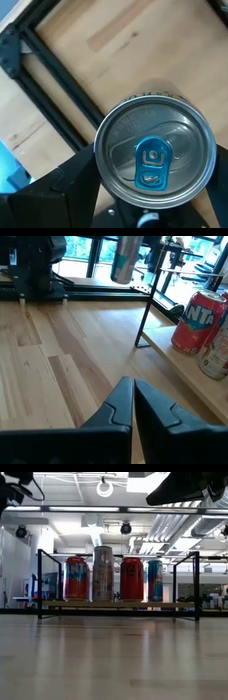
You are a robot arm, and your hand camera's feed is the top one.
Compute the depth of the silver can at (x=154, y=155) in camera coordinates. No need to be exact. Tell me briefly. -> About 8 cm from the camera.
